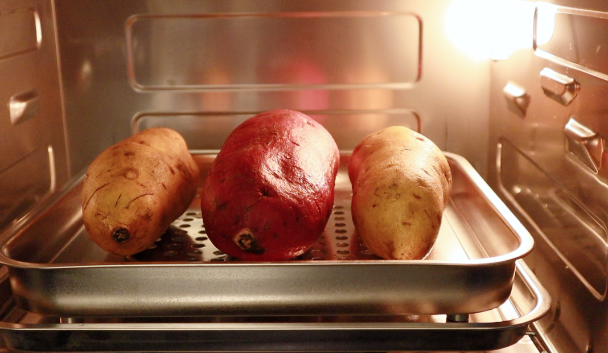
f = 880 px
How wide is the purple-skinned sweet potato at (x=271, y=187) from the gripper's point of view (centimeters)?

It measures about 7.8 cm.

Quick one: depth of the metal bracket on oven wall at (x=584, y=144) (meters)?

0.533 m from the camera.

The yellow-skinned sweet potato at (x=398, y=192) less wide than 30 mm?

no

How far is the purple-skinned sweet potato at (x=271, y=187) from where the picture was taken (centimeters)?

The purple-skinned sweet potato at (x=271, y=187) sits about 53.0 cm away.

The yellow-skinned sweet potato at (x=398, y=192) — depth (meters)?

0.537 m.

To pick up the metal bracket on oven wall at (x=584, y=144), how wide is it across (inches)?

It measures about 0.8 in.

